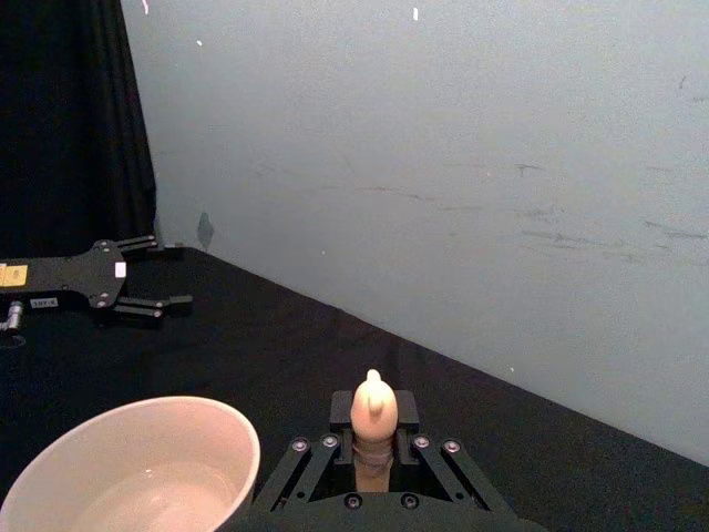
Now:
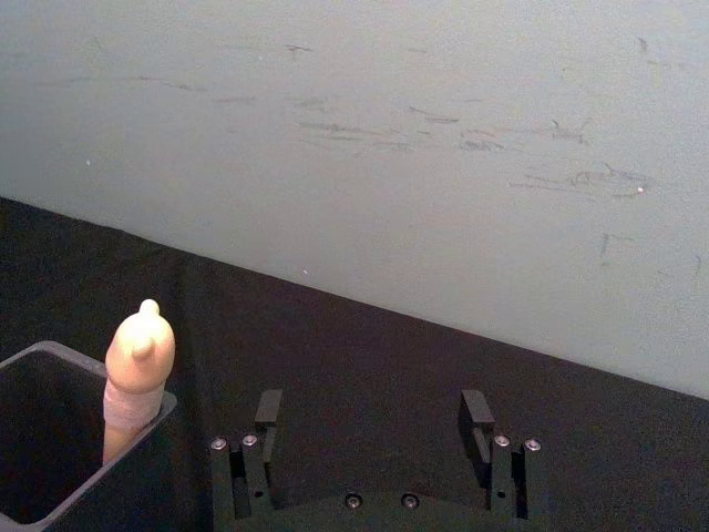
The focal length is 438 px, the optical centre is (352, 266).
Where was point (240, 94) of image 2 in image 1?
[466, 204]
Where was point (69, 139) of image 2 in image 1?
[312, 232]
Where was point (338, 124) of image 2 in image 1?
[563, 234]
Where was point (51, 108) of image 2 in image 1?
[303, 208]
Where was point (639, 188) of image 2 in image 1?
out of view
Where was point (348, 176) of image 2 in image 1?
[570, 283]
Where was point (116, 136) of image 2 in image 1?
[351, 233]
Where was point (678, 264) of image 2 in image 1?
out of view
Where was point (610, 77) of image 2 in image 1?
out of view
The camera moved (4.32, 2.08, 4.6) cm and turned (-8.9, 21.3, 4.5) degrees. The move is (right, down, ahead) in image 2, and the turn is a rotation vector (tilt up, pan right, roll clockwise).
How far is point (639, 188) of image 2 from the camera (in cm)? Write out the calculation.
Match in image 1: out of view, so can't triangulate
Depth ~ 30.7 cm
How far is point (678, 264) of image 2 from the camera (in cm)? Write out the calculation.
Match in image 1: out of view, so can't triangulate
Depth ~ 31.8 cm
